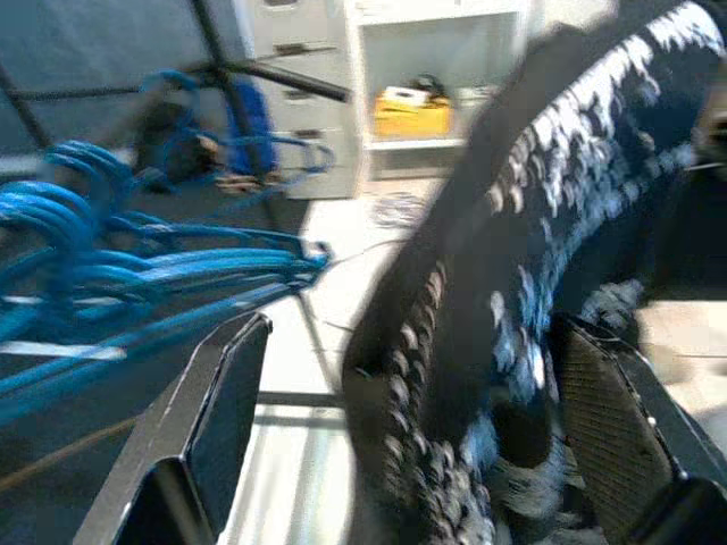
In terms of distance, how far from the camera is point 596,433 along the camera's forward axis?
86 mm

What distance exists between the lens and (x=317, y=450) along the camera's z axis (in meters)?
0.926

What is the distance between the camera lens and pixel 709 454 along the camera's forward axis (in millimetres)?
66

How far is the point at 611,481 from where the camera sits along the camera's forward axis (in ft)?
0.262

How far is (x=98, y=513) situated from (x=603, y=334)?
0.091 metres

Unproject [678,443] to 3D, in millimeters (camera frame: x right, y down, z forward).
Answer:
(46, 26, 68)

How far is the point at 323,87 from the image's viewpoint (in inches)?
24.04

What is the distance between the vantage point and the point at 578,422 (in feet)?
0.308

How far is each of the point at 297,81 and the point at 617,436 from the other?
607 mm

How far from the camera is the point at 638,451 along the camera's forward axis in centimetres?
7.3

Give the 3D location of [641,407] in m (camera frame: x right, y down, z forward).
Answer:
(0.044, 0.022, 0.074)

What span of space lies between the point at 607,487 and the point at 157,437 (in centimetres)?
7.6

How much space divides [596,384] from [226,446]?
6.8cm

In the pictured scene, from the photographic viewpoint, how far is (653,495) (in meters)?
0.068

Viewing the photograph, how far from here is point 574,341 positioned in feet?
0.316

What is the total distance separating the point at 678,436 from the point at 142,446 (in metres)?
0.080

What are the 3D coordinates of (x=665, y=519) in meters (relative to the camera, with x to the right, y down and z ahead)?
(0.044, 0.037, 0.068)

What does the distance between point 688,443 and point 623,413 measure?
1.1 cm
